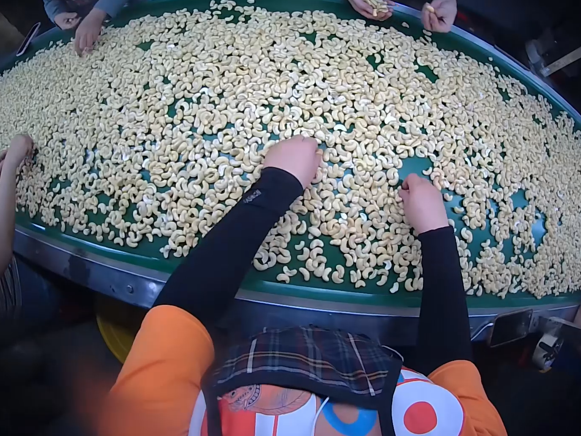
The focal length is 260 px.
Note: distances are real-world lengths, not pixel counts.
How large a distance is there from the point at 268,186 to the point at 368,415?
0.297 m

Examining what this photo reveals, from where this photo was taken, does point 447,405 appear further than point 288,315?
No

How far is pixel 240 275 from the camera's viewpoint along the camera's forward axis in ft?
1.137

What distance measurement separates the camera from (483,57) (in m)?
0.467

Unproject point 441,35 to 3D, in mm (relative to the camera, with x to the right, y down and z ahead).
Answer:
(386, -480, 467)

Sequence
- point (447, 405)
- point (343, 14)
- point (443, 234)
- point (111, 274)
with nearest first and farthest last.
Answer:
point (447, 405), point (443, 234), point (111, 274), point (343, 14)

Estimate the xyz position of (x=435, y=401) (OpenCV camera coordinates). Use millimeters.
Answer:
(132, 170, 169)

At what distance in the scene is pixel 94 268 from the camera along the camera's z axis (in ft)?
1.341

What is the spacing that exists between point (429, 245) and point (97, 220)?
622mm

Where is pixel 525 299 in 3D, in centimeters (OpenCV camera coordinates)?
(59.6, 20.4, 43.5)

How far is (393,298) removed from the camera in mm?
429

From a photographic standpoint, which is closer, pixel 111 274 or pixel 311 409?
pixel 311 409

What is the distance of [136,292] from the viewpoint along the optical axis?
0.406 metres

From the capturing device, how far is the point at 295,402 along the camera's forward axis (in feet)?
0.592

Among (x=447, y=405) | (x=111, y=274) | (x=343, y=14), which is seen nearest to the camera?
(x=447, y=405)

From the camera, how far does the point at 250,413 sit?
157 mm

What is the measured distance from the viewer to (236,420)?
150 millimetres

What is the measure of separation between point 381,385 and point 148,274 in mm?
412

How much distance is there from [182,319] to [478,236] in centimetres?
56.0

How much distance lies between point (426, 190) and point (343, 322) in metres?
0.257

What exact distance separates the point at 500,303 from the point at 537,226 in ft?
0.799

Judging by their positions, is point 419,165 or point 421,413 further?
point 419,165

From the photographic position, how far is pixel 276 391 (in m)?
0.184
